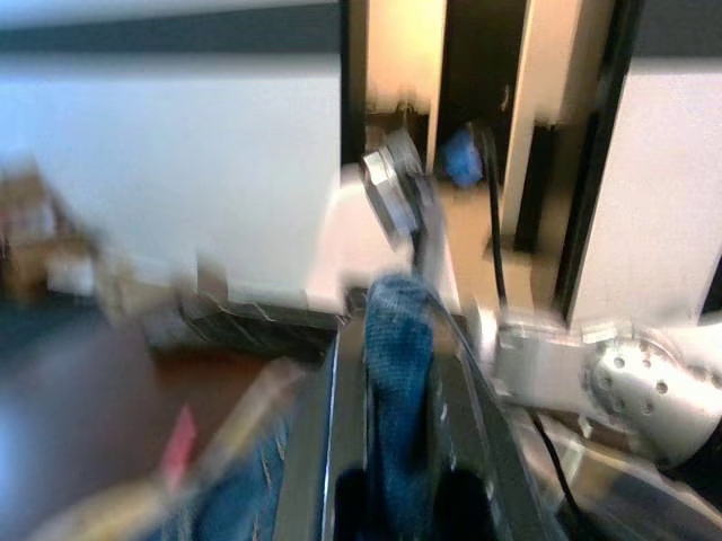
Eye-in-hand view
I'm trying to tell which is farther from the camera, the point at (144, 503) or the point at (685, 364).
the point at (144, 503)

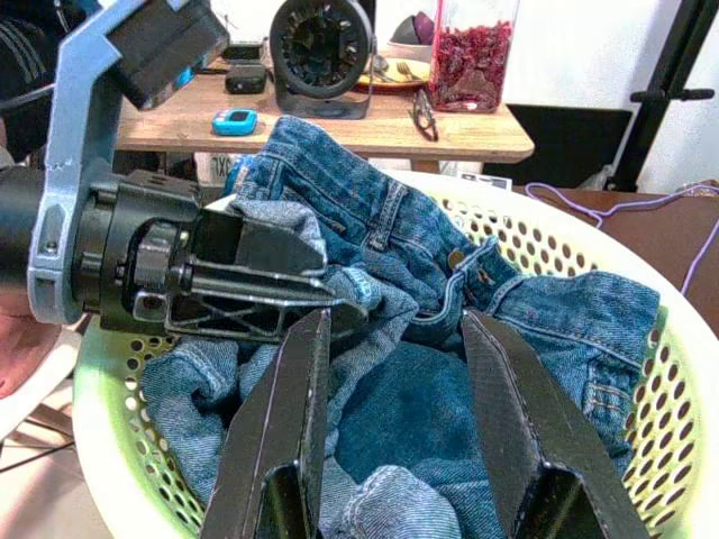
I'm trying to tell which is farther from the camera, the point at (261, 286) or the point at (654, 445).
the point at (654, 445)

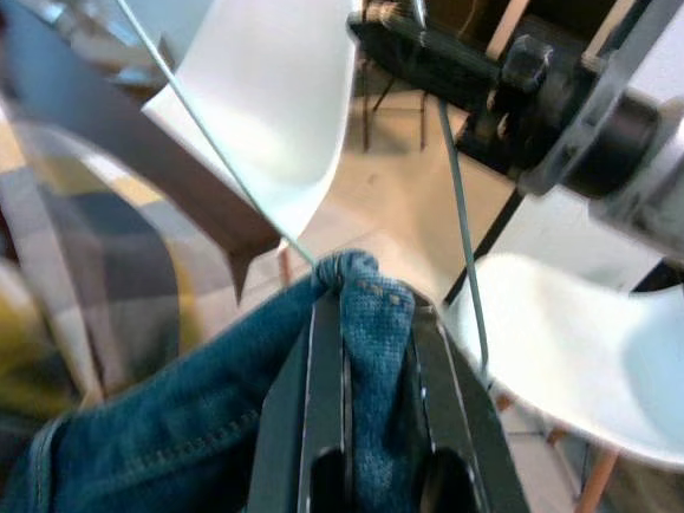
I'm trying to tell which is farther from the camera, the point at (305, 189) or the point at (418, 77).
the point at (305, 189)

